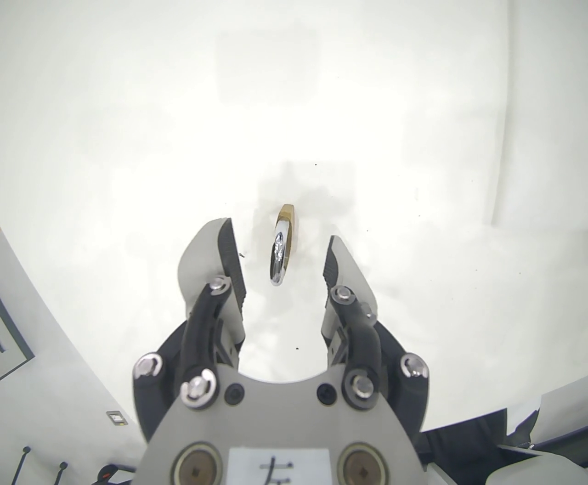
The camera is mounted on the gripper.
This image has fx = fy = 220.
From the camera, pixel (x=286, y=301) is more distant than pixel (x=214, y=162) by 3.1 centimetres.
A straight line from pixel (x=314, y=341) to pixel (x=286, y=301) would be 4.7 centimetres long.
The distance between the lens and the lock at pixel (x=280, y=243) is 11.6 centimetres.
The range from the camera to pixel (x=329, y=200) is 15.9 centimetres.
